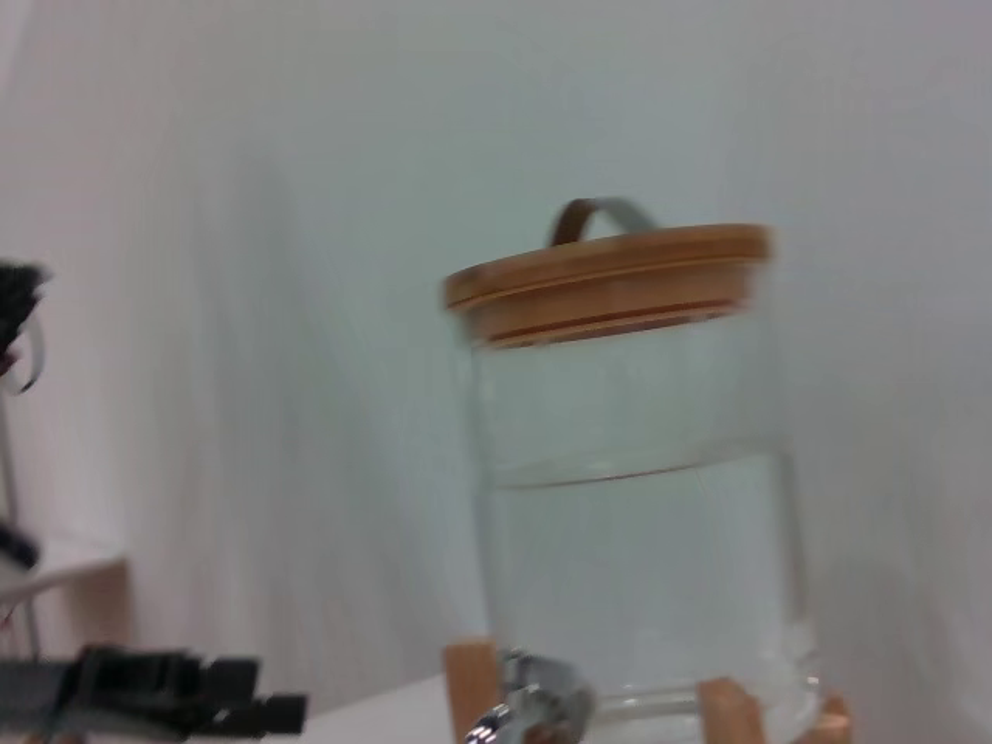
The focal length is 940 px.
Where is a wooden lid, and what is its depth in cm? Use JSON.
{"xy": [577, 287], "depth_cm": 38.0}
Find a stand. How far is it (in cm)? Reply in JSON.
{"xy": [732, 713], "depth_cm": 35.0}
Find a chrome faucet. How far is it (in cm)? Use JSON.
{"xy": [549, 704], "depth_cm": 39.2}
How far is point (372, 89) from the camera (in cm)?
92.7
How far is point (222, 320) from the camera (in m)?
1.364
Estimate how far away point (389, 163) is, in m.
0.918
